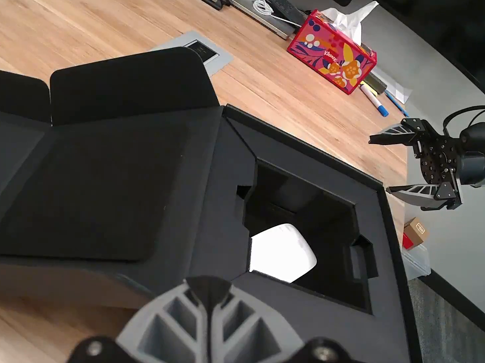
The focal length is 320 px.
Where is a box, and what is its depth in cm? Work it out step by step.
Position in the image: (319, 47)
Endpoints: (300, 28), (365, 76)
Apparent span = sqrt((365 - 300)^2 + (76 - 28)^2) = 81 px
Physical span: about 22.3 cm
Distance = focal length * physical span / apparent span = 320 * 22.3 / 81 = 88.1 cm
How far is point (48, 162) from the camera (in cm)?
31.6
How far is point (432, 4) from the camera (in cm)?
91.0
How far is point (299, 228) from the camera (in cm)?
36.1
